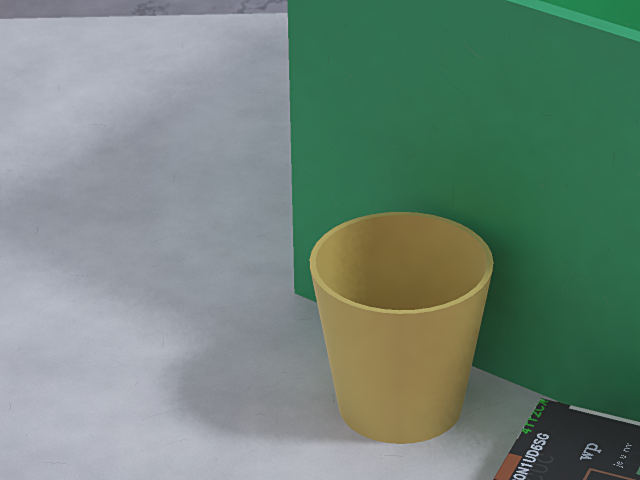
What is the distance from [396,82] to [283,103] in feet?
0.993

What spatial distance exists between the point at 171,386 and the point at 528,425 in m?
0.197

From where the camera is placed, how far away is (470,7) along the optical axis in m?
1.112

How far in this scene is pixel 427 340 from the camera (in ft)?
3.686

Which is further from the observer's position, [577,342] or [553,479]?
[577,342]

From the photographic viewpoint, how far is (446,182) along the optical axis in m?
1.174

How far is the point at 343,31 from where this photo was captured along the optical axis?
116.9cm

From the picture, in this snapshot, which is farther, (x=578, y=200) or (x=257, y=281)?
(x=257, y=281)

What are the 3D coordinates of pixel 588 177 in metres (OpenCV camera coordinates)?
(0.129, -0.030, 1.116)

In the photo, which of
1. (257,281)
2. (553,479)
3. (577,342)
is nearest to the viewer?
(553,479)

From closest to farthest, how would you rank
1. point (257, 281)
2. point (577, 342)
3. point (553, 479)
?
point (553, 479) → point (577, 342) → point (257, 281)

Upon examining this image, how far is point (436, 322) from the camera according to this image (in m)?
1.117

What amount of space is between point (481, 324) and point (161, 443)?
6.98 inches

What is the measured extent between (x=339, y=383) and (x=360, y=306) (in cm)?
6.6

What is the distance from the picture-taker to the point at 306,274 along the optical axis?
1.269 metres

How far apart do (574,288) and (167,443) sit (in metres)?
0.219

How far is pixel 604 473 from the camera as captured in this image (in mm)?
1102

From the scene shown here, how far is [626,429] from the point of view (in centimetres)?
113.0

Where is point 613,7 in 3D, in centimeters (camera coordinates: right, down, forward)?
(18.7, -14.8, 147.6)

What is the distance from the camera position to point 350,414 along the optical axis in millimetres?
1173

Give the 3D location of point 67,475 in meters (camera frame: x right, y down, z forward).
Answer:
(-0.125, 0.117, 1.152)

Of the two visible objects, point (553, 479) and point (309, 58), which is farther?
point (309, 58)

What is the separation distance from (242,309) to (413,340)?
17.3 cm
